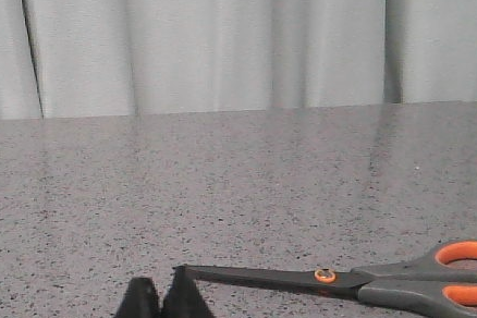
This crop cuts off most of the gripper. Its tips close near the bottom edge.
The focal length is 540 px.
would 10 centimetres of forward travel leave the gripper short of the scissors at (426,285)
yep
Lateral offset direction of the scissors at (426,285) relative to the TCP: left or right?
Right.
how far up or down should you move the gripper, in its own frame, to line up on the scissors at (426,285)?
Down: 8.1 centimetres.
